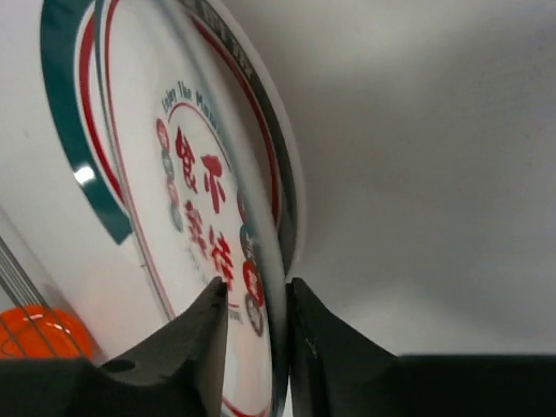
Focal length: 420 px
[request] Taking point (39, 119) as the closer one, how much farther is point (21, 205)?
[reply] 13.8 cm.
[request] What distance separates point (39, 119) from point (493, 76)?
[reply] 34.1 cm.
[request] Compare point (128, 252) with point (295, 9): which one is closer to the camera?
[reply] Point (295, 9).
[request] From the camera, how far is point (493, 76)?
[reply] 12.6 cm.
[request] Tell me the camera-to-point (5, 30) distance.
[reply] 31.1 cm.
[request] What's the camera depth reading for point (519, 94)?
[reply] 12.4 cm.
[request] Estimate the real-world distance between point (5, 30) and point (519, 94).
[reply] 34.8 cm.
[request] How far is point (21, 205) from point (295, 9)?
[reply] 45.2 cm.
